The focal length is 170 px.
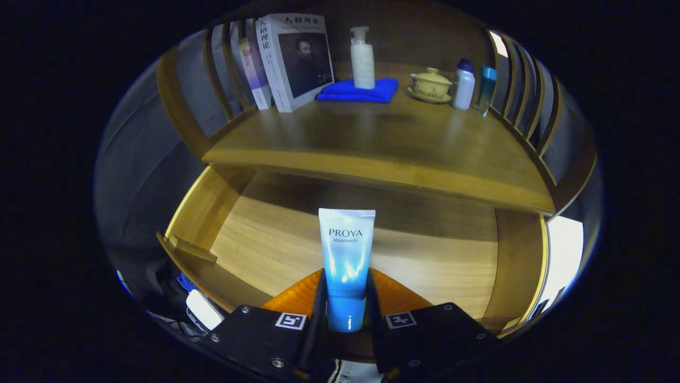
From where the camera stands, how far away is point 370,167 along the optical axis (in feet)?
0.50

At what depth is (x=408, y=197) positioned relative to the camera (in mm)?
271

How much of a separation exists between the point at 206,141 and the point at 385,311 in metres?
0.34

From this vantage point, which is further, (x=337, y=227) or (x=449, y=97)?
(x=449, y=97)

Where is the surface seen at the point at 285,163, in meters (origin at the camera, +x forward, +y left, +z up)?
(0.170, 0.061, 0.042)

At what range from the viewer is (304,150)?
0.591 feet

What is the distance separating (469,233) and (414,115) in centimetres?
22.4

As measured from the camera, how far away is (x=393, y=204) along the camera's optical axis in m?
0.27

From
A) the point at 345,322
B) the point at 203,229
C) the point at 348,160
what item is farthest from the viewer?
the point at 203,229

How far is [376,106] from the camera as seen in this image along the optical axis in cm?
23.6

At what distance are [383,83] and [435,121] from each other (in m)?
0.17

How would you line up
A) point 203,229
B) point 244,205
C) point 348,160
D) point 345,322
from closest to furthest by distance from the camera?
point 345,322 < point 348,160 < point 203,229 < point 244,205

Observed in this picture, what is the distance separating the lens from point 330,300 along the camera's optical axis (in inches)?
4.18

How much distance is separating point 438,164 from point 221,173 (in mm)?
321

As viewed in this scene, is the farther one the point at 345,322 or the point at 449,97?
the point at 449,97

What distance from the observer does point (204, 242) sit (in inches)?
8.63

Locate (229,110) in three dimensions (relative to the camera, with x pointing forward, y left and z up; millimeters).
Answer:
(233, 218, 190)

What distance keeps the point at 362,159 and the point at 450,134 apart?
13.1 cm

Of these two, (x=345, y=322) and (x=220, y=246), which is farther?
(x=220, y=246)

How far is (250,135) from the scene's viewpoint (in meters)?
0.23

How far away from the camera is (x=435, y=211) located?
0.25 meters

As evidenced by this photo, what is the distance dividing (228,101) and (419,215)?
1.346ft

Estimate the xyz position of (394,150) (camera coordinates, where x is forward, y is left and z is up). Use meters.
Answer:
(0.164, -0.050, 0.056)
